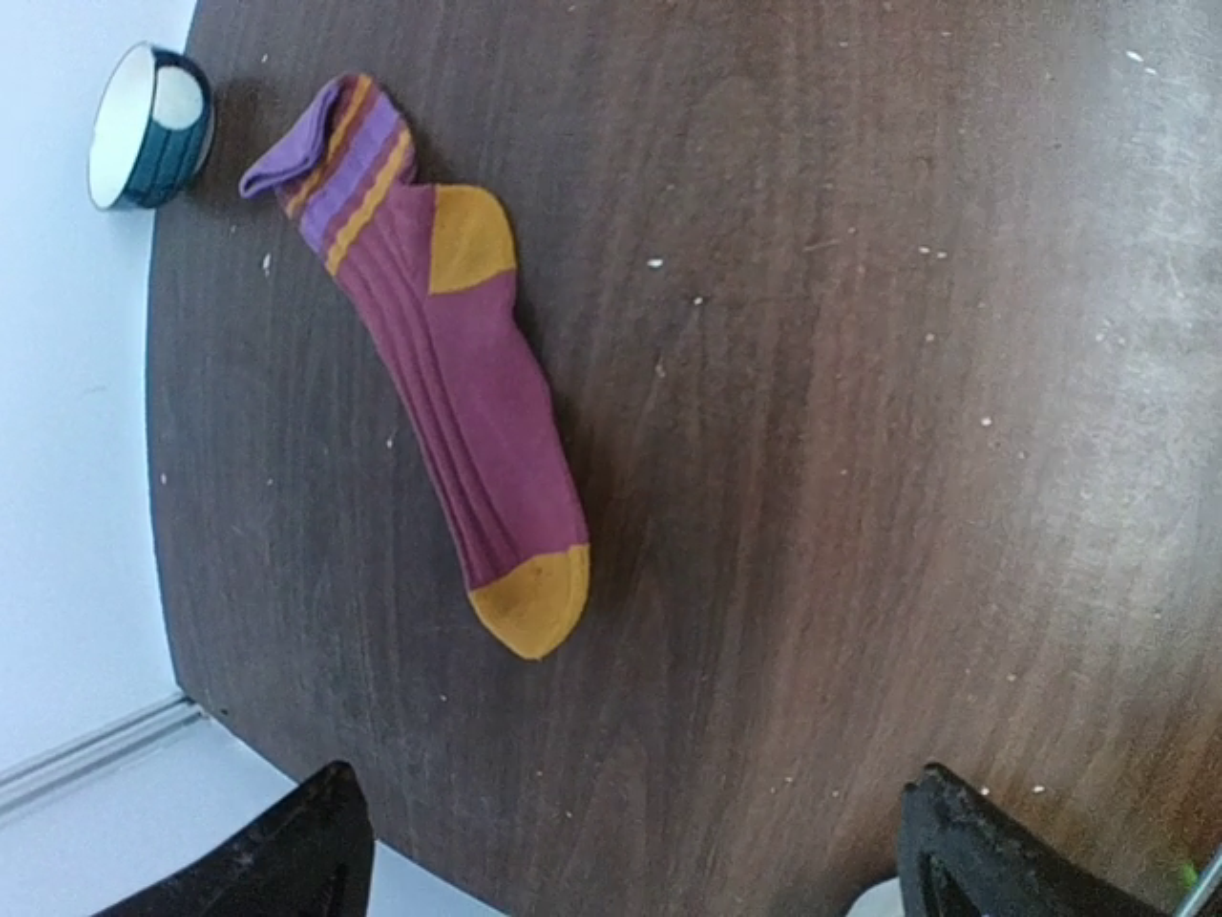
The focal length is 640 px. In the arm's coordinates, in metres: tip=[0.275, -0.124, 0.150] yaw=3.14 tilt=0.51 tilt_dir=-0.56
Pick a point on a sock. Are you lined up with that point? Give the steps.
Sock: at (422, 258)
Spot straight below the gripper: (808, 571)
Offset right in the picture ≈ -0.156 m
Offset up in the picture ≈ 0.119 m
Picture right, in the arm's axes = (cos(yaw), sin(yaw)) = (cos(3.14), sin(3.14)) = (-1.000, 0.002)
Picture up, in the arm's axes = (-sin(yaw), cos(yaw)) = (-0.002, -1.000)
Move = offset right × picture right + offset up × picture up = -0.156 × (-1.000, 0.002) + 0.119 × (-0.002, -1.000) = (0.156, -0.119) m
New position = tip + move = (0.275, -0.124) + (0.156, -0.119) = (0.431, -0.243) m
Length of the move = √(0.156² + (-0.119)²) = 0.196 m
Lined up (within 0.02 m)? 0.196 ≥ 0.02, so no
